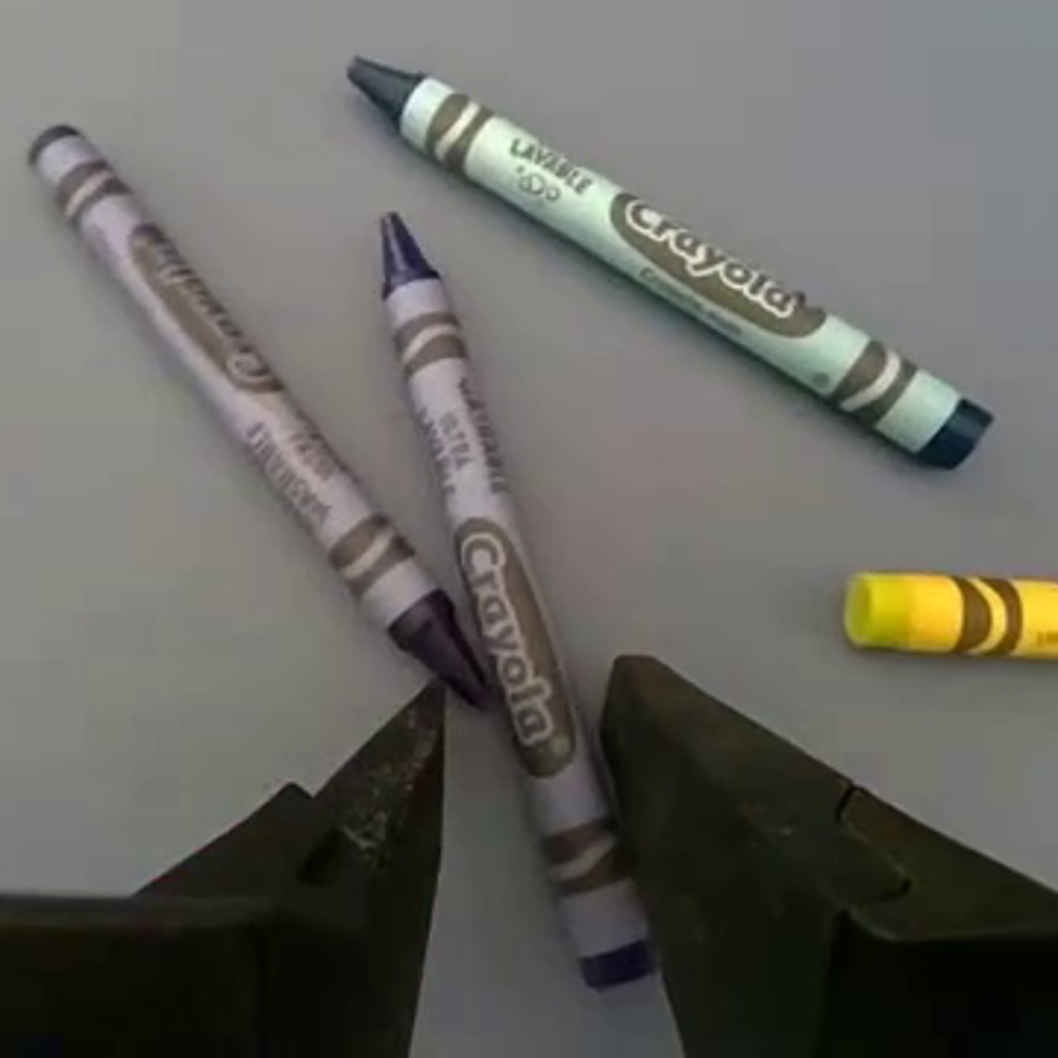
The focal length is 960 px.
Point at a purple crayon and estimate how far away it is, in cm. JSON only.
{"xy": [498, 589], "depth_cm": 10.7}
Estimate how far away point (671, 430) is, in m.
0.12
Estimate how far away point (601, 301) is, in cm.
12.0
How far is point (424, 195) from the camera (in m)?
0.12
